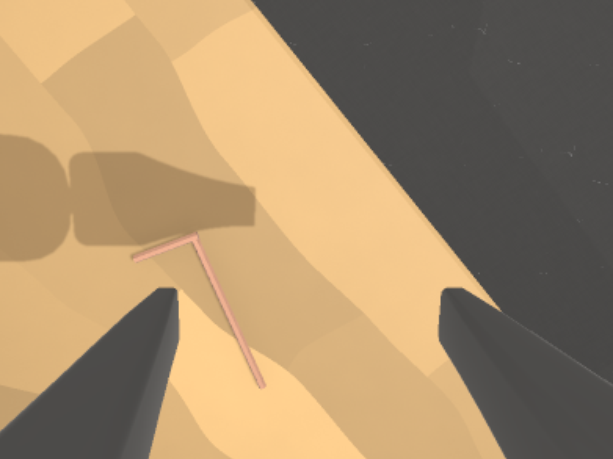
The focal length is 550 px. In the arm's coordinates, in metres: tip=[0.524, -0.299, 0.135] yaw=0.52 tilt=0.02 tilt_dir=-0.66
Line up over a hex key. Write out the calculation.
Hex key: at (217, 289)
Spot straight below the gripper: (289, 208)
Error right in the image ≈ -0.030 m
Error up in the image ≈ -0.034 m
Image right, in the arm's axes = (cos(yaw), sin(yaw)) = (cos(0.52), sin(0.52)) = (0.868, 0.497)
Image up, in the arm's axes = (-sin(yaw), cos(yaw)) = (-0.497, 0.868)
Move = error right × image right + error up × image up = -0.030 × (0.868, 0.497) + (-0.034) × (-0.497, 0.868) = (-0.009, -0.044) m
New position = tip + move = (0.524, -0.299) + (-0.009, -0.044) = (0.515, -0.343) m
Length of the move = √((-0.009)² + (-0.044)²) = 0.045 m
Lined up before the move (within 0.02 m)? 0.045 ≥ 0.02, so no
